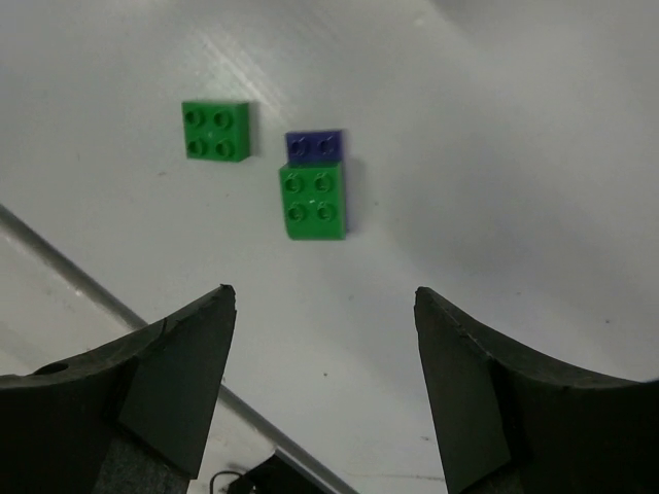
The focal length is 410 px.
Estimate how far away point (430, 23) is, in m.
0.201
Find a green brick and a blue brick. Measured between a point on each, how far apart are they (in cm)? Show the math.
Green brick: pixel (312, 189), depth: about 21.6 cm
Blue brick: pixel (314, 146), depth: about 22.5 cm
Offset in the image plane: about 2.5 cm
Depth offset = 22.5 - 21.6 = 0.9 cm
Distance = sqrt(offset in the image plane^2 + depth offset^2) = sqrt(2.5^2 + 0.9^2) = 2.7 cm
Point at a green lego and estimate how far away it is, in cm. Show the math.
Location: (216, 126)
Edge pixels: (184, 131), (248, 131)
Size in the image = 248 - 184 = 64 px
Real size: about 3.5 cm
Distance from the camera = focal length * real size / size in the image = 410 * 3.5 / 64 = 22.4 cm
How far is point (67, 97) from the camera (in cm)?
24.5
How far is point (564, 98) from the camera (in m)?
0.205
